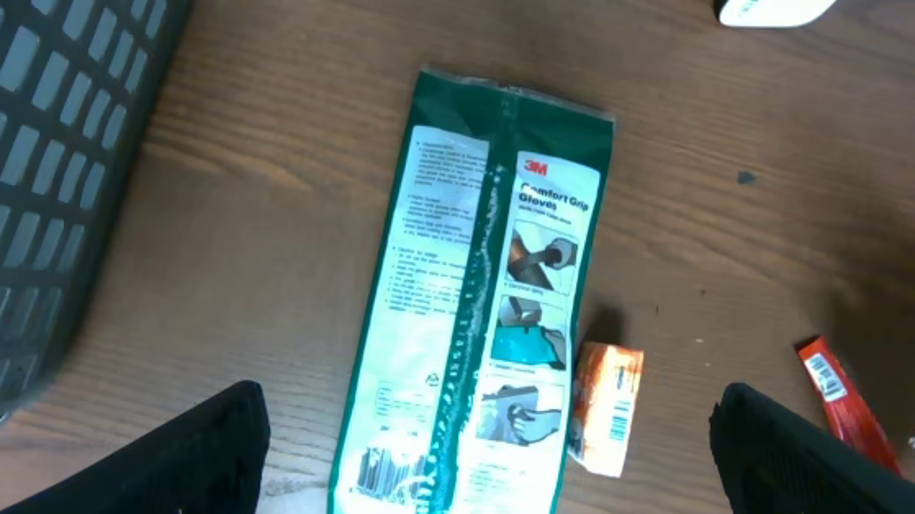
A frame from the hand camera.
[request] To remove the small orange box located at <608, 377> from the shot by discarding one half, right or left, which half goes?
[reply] right
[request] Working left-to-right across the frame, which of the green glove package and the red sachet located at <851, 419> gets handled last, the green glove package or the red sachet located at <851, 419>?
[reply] the red sachet
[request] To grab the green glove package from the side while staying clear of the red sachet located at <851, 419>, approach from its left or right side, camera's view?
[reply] left
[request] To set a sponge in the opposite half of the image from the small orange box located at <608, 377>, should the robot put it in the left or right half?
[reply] left
